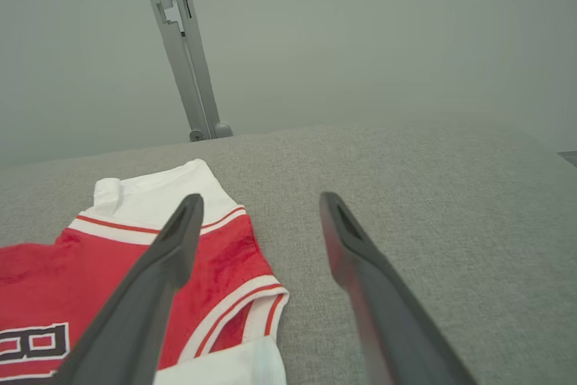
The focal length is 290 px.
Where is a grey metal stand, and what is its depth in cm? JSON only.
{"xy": [184, 54], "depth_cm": 55.6}
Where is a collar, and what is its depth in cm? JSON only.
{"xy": [238, 316], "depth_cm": 18.2}
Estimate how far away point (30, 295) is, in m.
0.22
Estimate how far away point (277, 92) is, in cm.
60.3
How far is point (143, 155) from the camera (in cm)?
36.6
